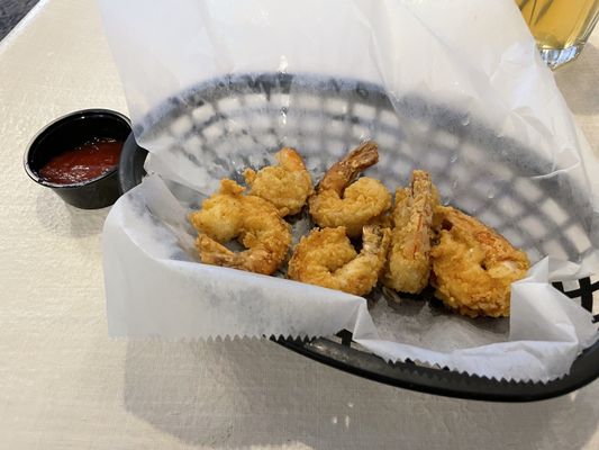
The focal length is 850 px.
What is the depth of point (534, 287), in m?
0.400
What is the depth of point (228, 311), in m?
0.389
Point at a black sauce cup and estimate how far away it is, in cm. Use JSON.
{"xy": [71, 140], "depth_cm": 51.2}
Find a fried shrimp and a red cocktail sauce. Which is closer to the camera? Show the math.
Fried shrimp: at (411, 235), depth: about 43.9 cm
Red cocktail sauce: at (83, 162), depth: about 50.4 cm
Comparison: 43.9 < 50.4
Closer to the camera: fried shrimp
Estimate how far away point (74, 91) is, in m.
0.574
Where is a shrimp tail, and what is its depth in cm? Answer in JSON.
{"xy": [350, 168], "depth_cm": 48.0}
